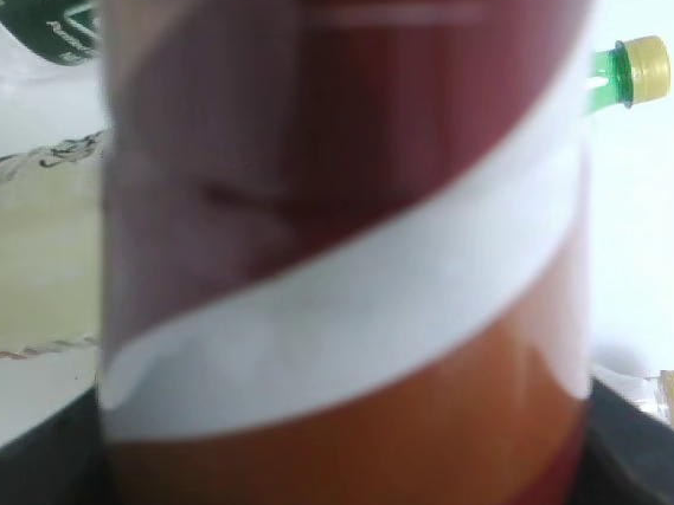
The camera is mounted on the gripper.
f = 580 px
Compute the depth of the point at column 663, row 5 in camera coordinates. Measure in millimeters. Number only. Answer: 293
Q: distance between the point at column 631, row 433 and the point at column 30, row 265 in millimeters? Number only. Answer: 93
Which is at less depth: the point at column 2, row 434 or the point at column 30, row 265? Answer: point at column 30, row 265
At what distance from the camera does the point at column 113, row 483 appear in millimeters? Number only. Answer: 70
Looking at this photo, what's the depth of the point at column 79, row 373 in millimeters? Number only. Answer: 194
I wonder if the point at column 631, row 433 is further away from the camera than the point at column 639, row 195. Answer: No
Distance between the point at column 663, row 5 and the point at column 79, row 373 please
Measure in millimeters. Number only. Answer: 317
